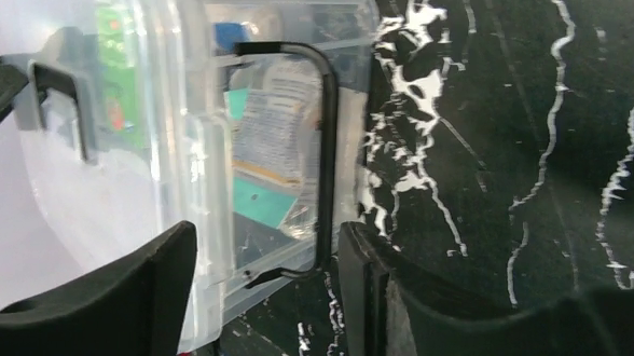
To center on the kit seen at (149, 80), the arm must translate left.
